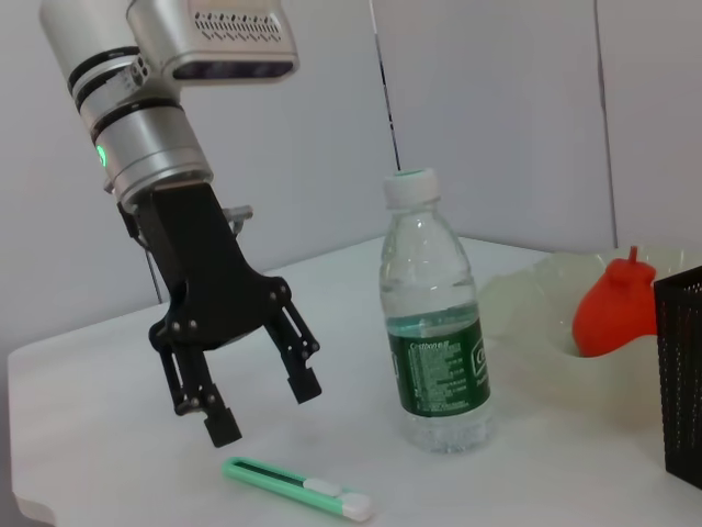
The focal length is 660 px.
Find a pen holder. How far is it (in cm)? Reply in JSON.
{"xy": [678, 293], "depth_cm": 32.5}
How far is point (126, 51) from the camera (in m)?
0.360
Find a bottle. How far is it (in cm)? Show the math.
Location: (428, 286)
Endpoints: (406, 171), (456, 451)
Span in pixels = √((456 − 406)² + (451 − 171)²) = 284 px
Physical span ≈ 17.6 cm
Depth = focal length × physical span / span in pixels = 660 × 17.6 / 284 = 40.9 cm
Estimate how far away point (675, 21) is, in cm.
59.8
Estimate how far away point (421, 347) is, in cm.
40.0
